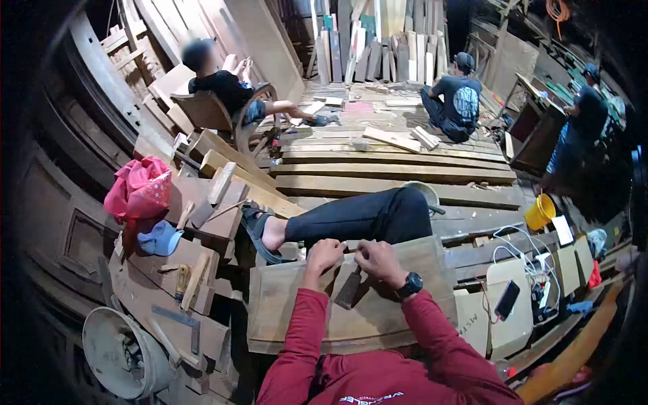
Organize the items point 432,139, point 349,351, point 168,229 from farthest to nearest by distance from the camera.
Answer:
point 432,139 > point 168,229 > point 349,351

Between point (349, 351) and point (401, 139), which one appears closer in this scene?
point (349, 351)

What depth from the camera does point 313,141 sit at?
1.76 m

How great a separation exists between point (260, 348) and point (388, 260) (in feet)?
1.50

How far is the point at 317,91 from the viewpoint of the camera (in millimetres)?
2738

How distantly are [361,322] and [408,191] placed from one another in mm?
386

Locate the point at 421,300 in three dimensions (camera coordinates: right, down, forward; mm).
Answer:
(199, 225, 386)

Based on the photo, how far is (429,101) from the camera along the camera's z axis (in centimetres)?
183.4

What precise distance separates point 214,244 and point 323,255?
43.8 cm

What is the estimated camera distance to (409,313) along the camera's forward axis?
0.39 metres

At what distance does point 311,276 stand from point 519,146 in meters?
2.90

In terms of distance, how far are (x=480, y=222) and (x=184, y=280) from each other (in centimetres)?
190.9

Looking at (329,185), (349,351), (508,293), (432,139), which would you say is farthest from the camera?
(432,139)

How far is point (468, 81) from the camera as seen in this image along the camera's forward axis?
1.34 m

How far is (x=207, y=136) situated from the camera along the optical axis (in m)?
1.12

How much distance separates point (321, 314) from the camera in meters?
0.45

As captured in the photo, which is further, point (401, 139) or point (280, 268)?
point (401, 139)

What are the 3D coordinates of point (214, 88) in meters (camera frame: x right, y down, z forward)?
(-0.699, -0.664, 0.967)

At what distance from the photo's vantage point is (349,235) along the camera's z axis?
1.915ft

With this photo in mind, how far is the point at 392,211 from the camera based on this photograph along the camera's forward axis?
57.4 cm

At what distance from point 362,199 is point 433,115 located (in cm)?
190.0

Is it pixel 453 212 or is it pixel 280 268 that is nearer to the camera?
pixel 280 268

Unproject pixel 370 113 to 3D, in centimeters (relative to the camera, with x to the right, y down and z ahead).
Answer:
(45.2, -99.0, 223.0)
